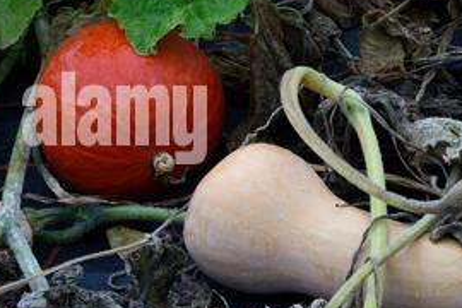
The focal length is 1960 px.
I'm about to grab the red hokkaido pumpkin located at (127, 113). How wide is it? I need it in feet. Number only. -> 0.5
Tell me the distance between the red hokkaido pumpkin located at (127, 113) and the thick green stem located at (377, 216). I need it in feet. Number only. -> 1.0
